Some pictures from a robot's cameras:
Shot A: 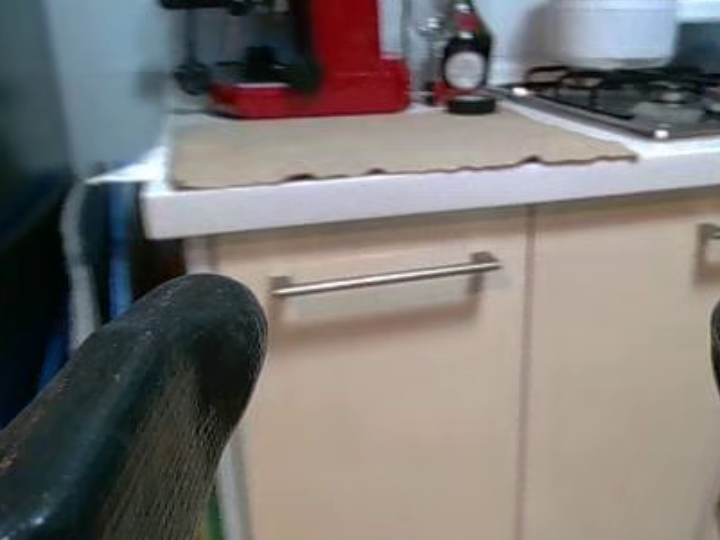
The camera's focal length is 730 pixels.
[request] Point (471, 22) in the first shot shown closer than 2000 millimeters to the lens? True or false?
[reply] True
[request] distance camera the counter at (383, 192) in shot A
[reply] 633 millimeters
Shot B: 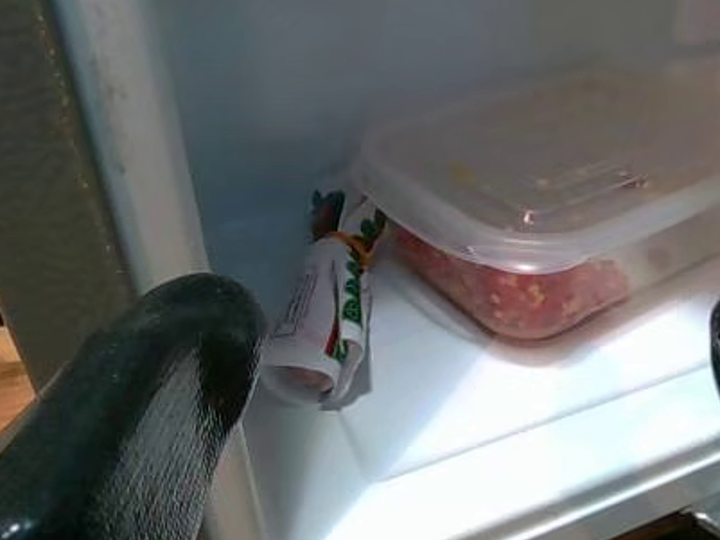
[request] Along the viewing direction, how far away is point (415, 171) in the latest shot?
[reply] 317 millimeters
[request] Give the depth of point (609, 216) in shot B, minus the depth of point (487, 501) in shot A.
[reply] -510 millimeters
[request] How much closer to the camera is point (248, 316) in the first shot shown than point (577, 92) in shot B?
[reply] 290 millimeters
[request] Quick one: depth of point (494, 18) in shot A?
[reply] 1179 millimeters
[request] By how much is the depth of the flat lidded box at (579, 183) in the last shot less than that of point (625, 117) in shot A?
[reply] 493 millimeters
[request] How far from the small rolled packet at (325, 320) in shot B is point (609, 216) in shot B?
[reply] 119 millimeters
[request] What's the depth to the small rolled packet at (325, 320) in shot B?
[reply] 285 millimeters
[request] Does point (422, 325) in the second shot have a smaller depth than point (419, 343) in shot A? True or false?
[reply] True
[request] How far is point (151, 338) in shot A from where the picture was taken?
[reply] 78 millimeters
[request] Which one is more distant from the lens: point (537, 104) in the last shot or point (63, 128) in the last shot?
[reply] Point (537, 104) in the last shot
